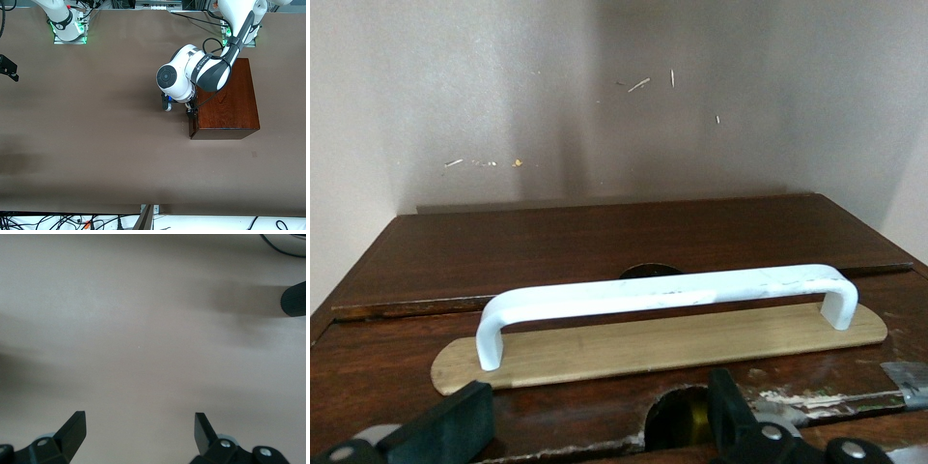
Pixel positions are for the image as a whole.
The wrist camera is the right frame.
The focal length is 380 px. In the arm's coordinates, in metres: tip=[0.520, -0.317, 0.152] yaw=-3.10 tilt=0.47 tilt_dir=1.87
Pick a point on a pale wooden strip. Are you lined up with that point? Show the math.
Pale wooden strip: at (658, 342)
Spot straight below the gripper: (581, 213)
Offset right in the picture ≈ 0.028 m
Offset up in the picture ≈ 0.012 m, ignoring height (the point only appears below the landing spot because of the viewpoint)
Picture right, in the arm's axes = (cos(yaw), sin(yaw)) = (cos(-3.10), sin(-3.10)) = (-0.999, -0.042)
Picture up, in the arm's axes = (-sin(yaw), cos(yaw)) = (0.042, -0.999)
Move = offset right · picture right + offset up · picture up = 0.028 · (-0.999, -0.042) + 0.012 · (0.042, -0.999) = (-0.027, -0.013) m
New position = tip + move = (0.520, -0.317) + (-0.027, -0.013) = (0.493, -0.330) m
Distance to move = √((-0.027)² + (-0.013)²) = 0.030 m
Lined up (within 0.02 m)? 0.030 ≥ 0.02, so no
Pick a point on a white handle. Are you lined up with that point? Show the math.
White handle: at (663, 295)
Spot straight below the gripper: (581, 213)
Offset right in the picture ≈ 0.029 m
Offset up in the picture ≈ 0.040 m, ignoring height (the point only appears below the landing spot because of the viewpoint)
Picture right, in the arm's axes = (cos(yaw), sin(yaw)) = (cos(-3.10), sin(-3.10)) = (-0.999, -0.042)
Picture up, in the arm's axes = (-sin(yaw), cos(yaw)) = (0.042, -0.999)
Move = offset right · picture right + offset up · picture up = 0.029 · (-0.999, -0.042) + 0.040 · (0.042, -0.999) = (-0.027, -0.041) m
New position = tip + move = (0.520, -0.317) + (-0.027, -0.041) = (0.493, -0.358) m
Distance to move = √((-0.027)² + (-0.041)²) = 0.049 m
Lined up (within 0.02 m)? 0.049 ≥ 0.02, so no
